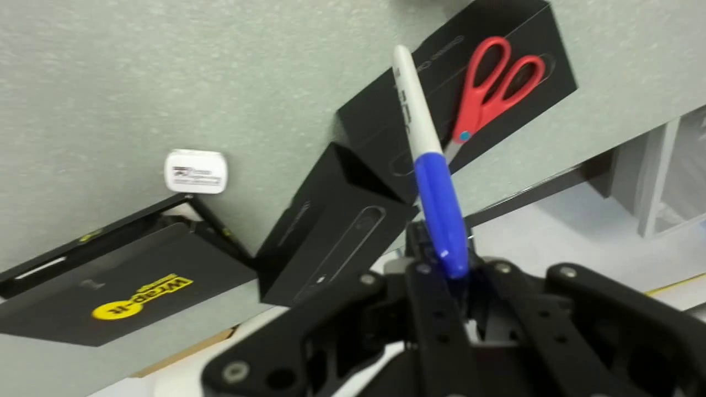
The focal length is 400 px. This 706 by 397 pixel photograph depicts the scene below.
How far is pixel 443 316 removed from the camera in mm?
96

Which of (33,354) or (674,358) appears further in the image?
(33,354)

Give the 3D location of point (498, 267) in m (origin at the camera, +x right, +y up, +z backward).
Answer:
(0.045, -0.021, -0.128)

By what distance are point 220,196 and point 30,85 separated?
202 mm

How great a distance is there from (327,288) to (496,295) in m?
0.047

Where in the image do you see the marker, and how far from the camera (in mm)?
(424,132), 163 mm

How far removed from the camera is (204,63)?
0.371 metres

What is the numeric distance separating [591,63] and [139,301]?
0.615 meters

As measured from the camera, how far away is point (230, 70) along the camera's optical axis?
38.1cm

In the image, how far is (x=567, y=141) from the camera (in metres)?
0.554

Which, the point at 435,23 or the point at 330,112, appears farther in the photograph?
the point at 330,112

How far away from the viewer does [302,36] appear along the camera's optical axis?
1.230 feet

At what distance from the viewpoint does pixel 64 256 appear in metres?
0.447

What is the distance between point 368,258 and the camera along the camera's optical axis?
49.0 centimetres

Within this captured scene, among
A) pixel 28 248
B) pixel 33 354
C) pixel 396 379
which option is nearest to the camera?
pixel 396 379

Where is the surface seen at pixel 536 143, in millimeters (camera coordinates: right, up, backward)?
(244, 76, -542)

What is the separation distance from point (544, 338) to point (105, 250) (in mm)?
459

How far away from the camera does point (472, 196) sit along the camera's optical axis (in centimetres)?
58.7
